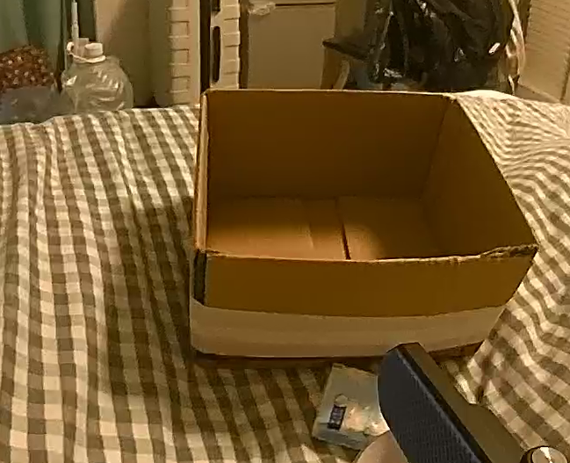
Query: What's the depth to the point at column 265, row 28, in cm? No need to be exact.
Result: I'd estimate 197 centimetres.
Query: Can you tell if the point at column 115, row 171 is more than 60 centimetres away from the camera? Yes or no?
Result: no
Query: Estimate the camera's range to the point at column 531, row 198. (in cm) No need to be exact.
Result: I'd estimate 49 centimetres.
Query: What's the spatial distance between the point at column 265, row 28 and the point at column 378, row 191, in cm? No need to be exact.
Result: Somewhere around 164 centimetres.
